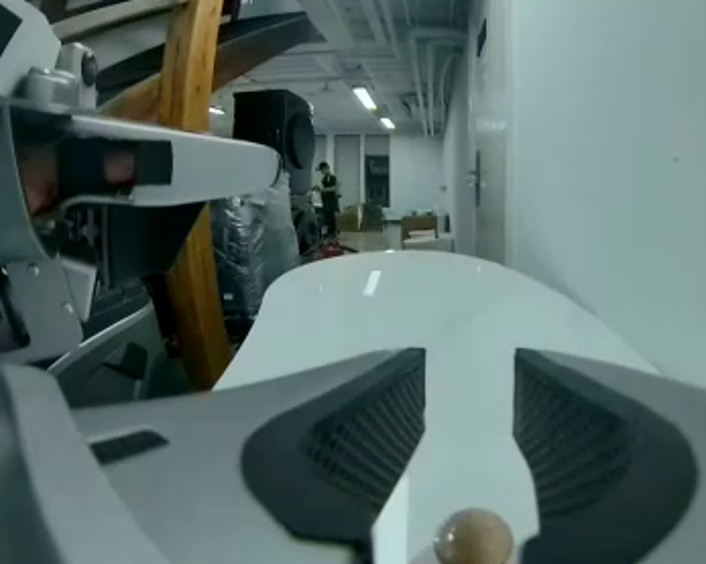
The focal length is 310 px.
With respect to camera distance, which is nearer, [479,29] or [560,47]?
[560,47]

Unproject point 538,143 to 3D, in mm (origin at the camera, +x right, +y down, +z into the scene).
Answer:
(387, -292, 529)

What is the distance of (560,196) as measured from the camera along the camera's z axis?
0.455 m

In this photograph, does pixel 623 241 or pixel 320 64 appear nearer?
pixel 623 241

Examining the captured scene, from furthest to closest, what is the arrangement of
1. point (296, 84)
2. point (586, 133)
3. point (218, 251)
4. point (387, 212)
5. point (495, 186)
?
point (387, 212) > point (296, 84) > point (218, 251) > point (495, 186) > point (586, 133)

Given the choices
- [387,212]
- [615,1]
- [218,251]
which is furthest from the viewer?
[387,212]

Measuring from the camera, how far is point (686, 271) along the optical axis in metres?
0.179

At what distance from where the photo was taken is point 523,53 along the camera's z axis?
0.533 metres

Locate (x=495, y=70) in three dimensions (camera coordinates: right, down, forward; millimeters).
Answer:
(460, -743, 830)

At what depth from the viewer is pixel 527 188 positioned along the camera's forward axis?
63.8 cm

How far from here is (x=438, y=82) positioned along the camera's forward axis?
2.379 meters

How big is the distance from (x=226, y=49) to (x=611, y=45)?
4.718 ft

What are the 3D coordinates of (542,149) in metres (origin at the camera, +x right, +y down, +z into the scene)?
(0.383, -0.268, 0.511)

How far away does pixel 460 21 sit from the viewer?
1505 mm

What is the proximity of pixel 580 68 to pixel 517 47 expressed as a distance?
403mm

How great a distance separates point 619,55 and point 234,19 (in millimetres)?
2969

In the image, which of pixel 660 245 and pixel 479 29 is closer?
pixel 660 245

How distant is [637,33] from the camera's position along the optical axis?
0.163m

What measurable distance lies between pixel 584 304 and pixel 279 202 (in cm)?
145.4

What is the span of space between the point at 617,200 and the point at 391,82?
9.824 feet

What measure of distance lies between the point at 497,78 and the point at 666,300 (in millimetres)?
972

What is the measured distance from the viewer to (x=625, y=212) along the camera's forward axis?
0.267 m

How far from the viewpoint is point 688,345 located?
18.5cm
